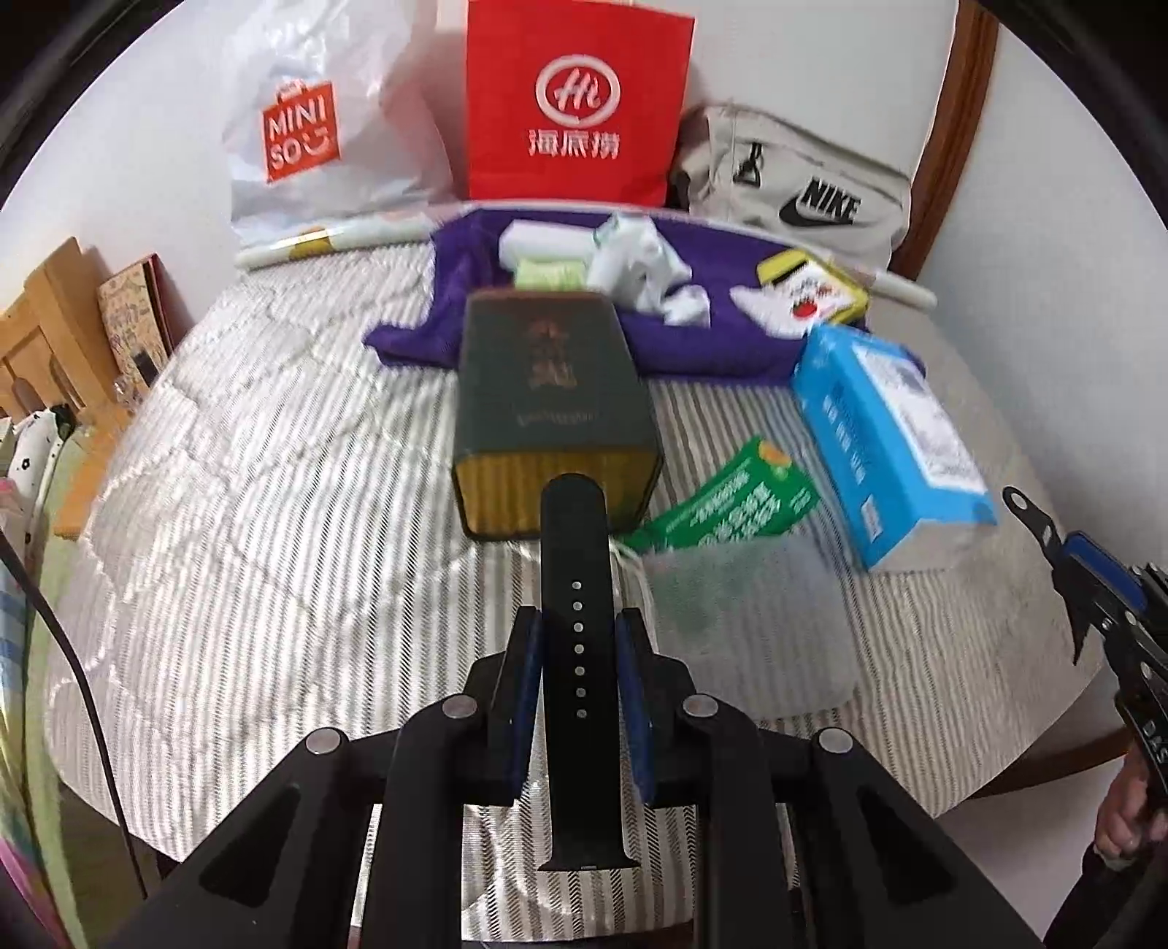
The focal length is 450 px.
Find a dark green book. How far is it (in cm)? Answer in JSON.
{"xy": [553, 396], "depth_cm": 17.1}
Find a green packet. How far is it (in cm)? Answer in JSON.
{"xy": [760, 496], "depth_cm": 22.8}
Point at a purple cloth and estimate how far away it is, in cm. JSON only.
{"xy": [731, 350], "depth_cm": 26.3}
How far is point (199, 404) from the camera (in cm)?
24.0
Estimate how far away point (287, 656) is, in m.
0.16
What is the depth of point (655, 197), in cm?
42.5
